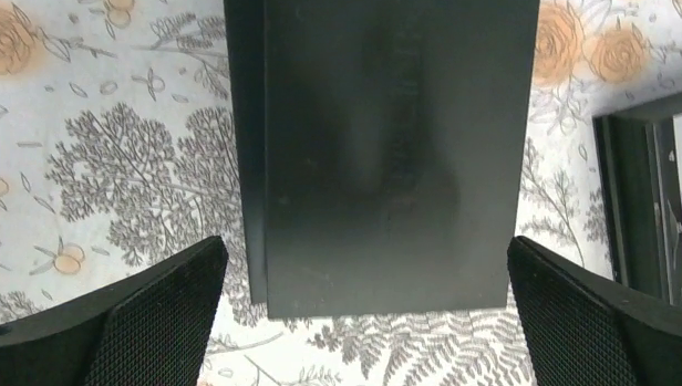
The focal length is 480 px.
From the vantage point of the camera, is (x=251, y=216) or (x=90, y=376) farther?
(x=251, y=216)

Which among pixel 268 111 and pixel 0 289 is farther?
pixel 0 289

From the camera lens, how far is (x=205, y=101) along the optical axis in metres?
0.213

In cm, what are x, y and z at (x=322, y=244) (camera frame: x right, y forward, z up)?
(-0.7, 18.1, -2.0)

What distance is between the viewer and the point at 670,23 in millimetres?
225

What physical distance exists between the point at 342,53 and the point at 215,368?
0.172 meters

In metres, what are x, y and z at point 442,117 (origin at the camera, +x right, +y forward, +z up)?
(0.037, 0.173, 0.028)

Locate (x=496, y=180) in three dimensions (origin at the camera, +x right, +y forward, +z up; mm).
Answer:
(61, 181, 5)

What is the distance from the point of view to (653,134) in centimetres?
20.0

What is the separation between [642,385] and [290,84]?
0.132 meters

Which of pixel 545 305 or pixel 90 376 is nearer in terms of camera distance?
pixel 90 376

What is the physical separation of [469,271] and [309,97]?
94mm

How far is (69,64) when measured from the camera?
0.205m

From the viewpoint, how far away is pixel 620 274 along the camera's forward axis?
0.823 ft

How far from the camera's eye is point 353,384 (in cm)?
25.7

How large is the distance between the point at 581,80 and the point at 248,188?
0.170m

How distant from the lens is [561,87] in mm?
227

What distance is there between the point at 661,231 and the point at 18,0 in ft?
0.969

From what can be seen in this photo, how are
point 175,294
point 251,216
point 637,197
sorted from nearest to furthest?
point 175,294 → point 251,216 → point 637,197

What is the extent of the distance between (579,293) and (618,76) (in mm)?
180

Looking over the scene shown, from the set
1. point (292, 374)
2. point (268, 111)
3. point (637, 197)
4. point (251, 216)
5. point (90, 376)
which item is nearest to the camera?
point (90, 376)

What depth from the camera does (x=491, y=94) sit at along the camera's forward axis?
172 mm

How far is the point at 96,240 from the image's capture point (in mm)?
224
